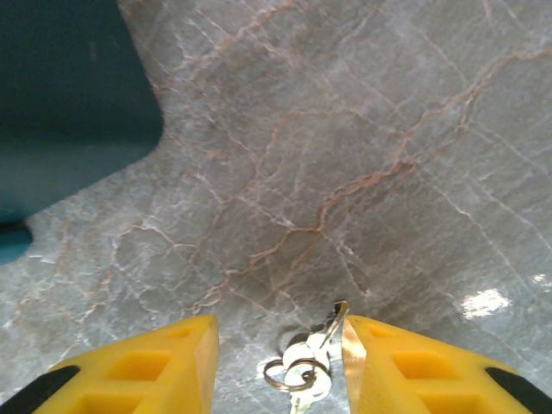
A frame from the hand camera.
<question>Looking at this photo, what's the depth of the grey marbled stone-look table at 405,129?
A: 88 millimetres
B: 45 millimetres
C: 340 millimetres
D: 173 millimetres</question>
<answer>A</answer>
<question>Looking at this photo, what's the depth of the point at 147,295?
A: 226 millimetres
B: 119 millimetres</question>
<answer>B</answer>
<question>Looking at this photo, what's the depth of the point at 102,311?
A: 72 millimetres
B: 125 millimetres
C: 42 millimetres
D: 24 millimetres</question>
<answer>B</answer>
